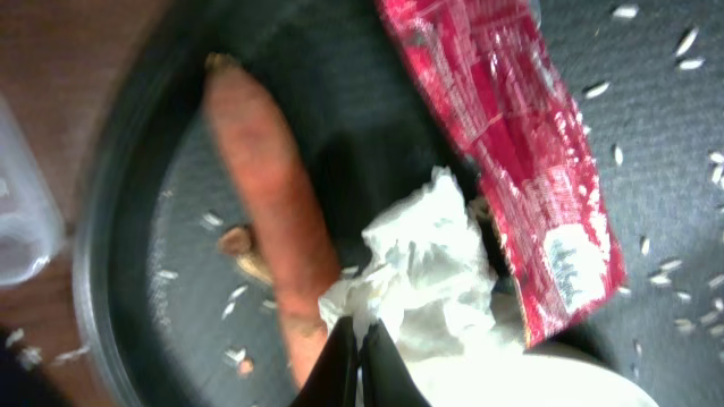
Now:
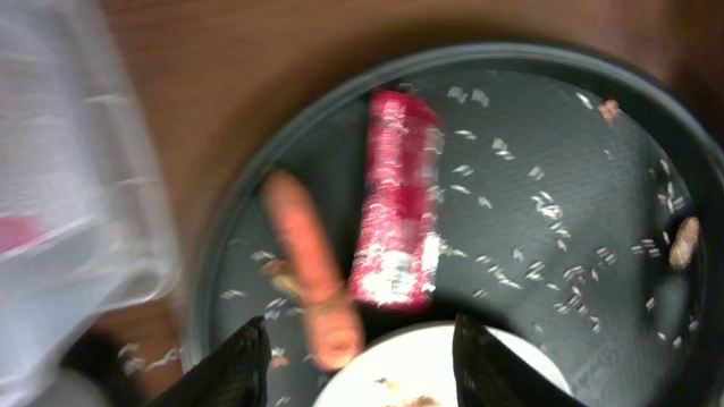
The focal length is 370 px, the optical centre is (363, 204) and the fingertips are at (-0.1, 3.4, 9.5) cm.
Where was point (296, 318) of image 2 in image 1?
[274, 314]
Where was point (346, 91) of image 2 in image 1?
out of view
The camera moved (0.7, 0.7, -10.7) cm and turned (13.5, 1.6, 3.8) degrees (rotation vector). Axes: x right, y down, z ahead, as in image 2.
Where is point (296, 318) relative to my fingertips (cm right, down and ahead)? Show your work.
In image 1: (274, 314)
Lens distortion: small
Corrected for the turn = (274, 314) rotated by (-13.5, -1.6, -3.8) degrees = (264, 426)
Parallax in y = 426 - 318 = 108 px
Pixels from centre = 426 - 204 = 222 px
Depth = (focal length * move down - pixels from centre * move ahead) / parallax = (370 * 0.7 - 222 * (-10.7)) / 108 = (259 - (-2375.4)) / 108 = 2634.4 / 108 = 24.4 cm
Right of the camera = (x - centre x) * depth / focal length = (296 - 363) * 24.4 / 370 = -4.4 cm
Down from the camera = (y - centre y) * depth / focal length = (318 - 204) * 24.4 / 370 = 7.5 cm
From the fingertips = (right, down, depth) - fingertips = (-4.4, 7.5, 24.4) - (-0.1, 3.4, 9.5) = (-4.3, 4.1, 14.9) cm
Between the fingers? no
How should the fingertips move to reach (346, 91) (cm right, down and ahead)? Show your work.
In image 1: out of view, so can't triangulate
Depth by eye ≈ 19.3 cm
Right of the camera = (x - centre x) * depth / focal length = (346 - 363) * 19.3 / 370 = -0.9 cm
Down from the camera = (y - centre y) * depth / focal length = (91 - 204) * 19.3 / 370 = -5.9 cm
From the fingertips = (right, down, depth) - fingertips = (-0.9, -5.9, 19.3) - (-0.1, 3.4, 9.5) = (-0.8, -9.3, 9.8) cm
Between the fingers? no
